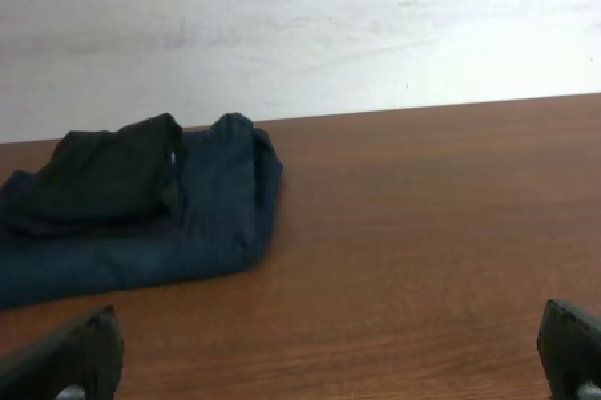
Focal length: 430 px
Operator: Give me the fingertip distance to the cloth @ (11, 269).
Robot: 33.3 cm.
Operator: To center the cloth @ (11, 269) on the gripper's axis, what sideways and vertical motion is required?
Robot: 24.2 cm left and 13.5 cm down.
